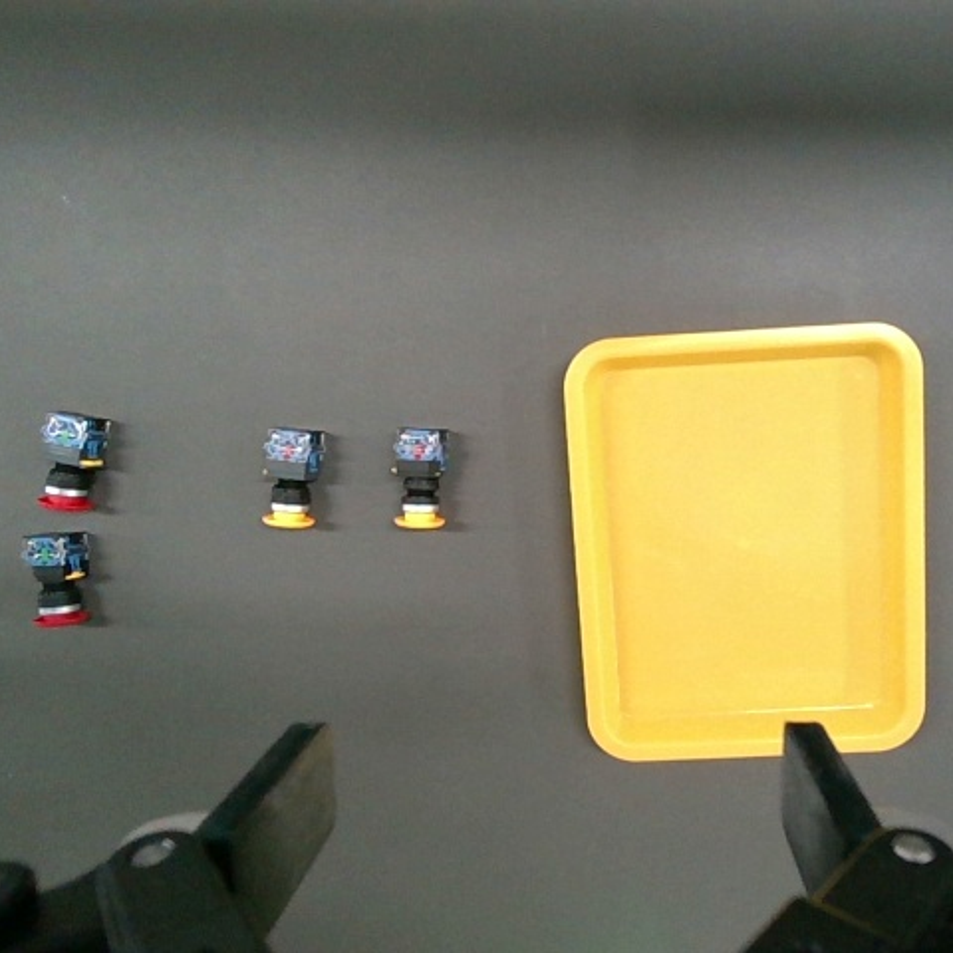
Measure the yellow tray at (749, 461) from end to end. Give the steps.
Physical span: about 33.0 cm
Edges: (740, 332), (763, 753)
Span in the image = sqrt((763 - 740)^2 + (753 - 332)^2) = 422 px
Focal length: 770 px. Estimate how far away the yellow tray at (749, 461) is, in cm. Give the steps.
Distance = focal length * physical span / span in the image = 770 * 33.0 / 422 = 60.2 cm
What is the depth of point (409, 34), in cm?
57.8
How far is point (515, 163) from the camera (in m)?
0.586
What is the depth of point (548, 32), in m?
0.571
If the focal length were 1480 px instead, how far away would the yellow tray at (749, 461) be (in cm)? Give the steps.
Distance = focal length * physical span / span in the image = 1480 * 33.0 / 422 = 115.7 cm
